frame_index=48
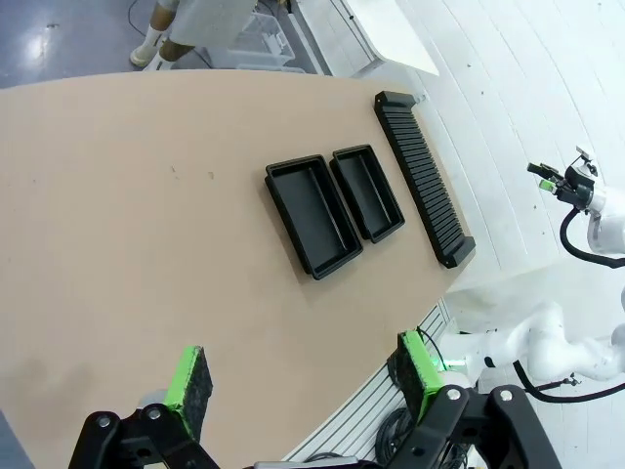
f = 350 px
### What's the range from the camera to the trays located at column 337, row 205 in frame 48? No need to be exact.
~24 inches

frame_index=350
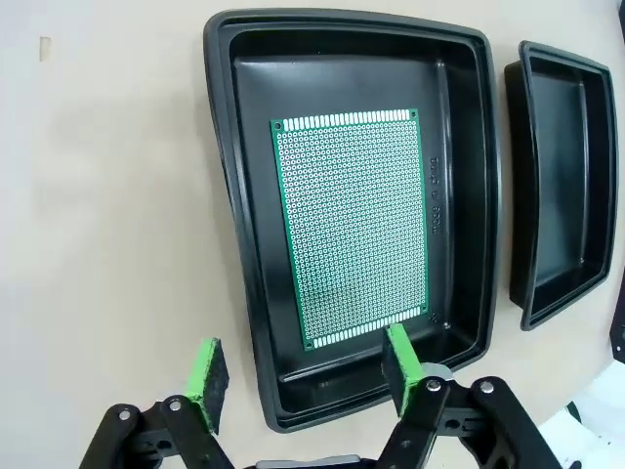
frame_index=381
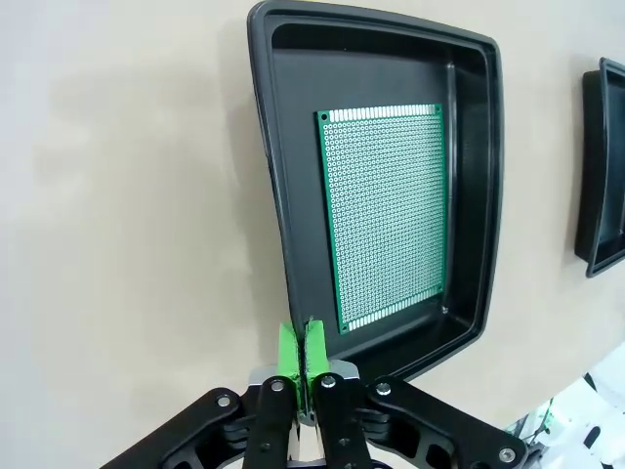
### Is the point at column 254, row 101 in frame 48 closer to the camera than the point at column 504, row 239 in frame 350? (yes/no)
no

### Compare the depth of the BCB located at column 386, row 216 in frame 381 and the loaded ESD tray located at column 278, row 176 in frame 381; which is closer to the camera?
the loaded ESD tray

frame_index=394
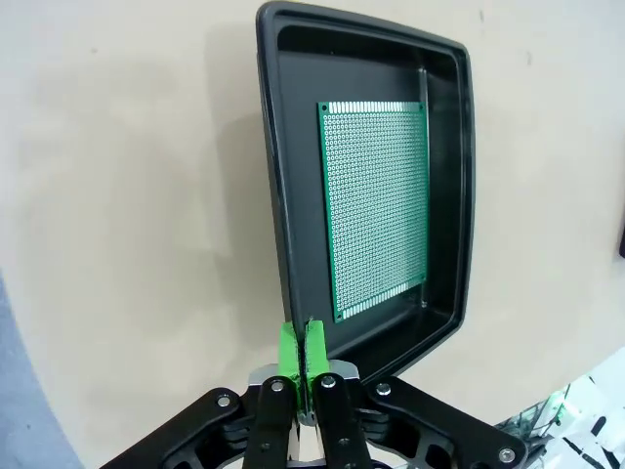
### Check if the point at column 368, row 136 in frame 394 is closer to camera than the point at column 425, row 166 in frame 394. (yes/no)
yes

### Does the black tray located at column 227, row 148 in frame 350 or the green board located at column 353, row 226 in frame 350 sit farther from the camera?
the green board

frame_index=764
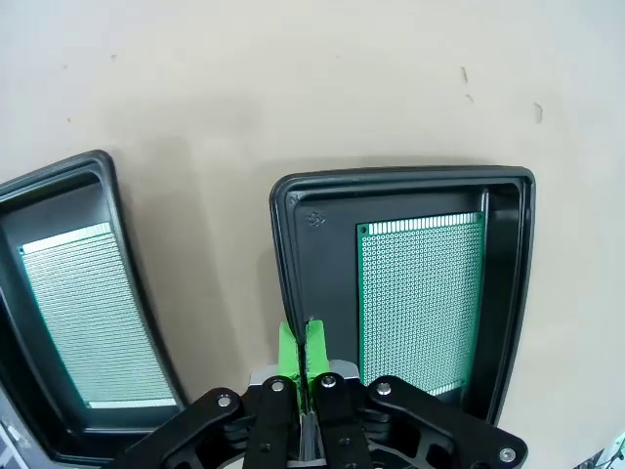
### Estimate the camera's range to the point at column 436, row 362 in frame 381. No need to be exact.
~7 inches

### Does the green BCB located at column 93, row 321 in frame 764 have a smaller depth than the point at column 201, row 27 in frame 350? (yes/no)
no

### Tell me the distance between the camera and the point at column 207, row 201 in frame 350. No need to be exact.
~6 inches

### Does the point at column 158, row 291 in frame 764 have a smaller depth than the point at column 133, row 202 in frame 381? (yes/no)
no

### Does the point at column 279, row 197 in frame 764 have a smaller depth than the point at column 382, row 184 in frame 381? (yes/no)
yes

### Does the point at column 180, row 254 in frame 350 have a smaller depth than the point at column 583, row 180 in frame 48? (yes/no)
yes

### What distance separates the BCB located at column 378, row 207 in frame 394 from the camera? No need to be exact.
~7 inches

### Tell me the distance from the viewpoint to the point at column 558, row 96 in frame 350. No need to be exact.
~8 inches

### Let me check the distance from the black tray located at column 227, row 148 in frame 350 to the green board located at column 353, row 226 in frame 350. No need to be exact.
~3 inches

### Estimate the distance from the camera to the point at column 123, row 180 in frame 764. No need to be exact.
~6 inches

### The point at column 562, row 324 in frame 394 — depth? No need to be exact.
~13 inches

